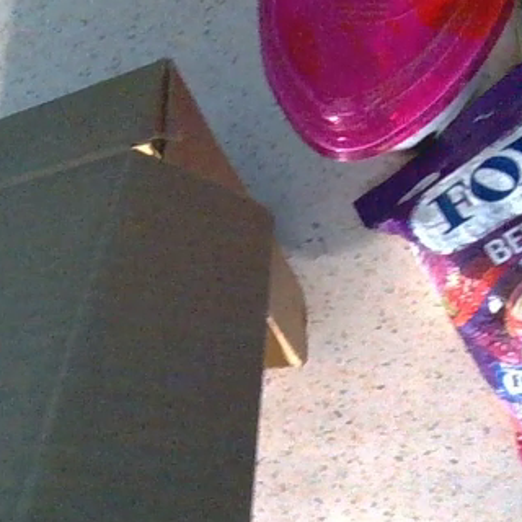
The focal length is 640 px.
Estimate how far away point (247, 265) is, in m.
0.191
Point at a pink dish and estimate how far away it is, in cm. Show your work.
Location: (385, 38)
Edge pixels: (261, 54), (488, 54)
Size in the image = 488 - 261 = 227 px
Physical size: about 8.6 cm
Depth = focal length * physical size / size in the image = 640 * 8.6 / 227 = 24.2 cm
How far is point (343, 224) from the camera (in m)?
0.349
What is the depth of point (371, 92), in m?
0.234
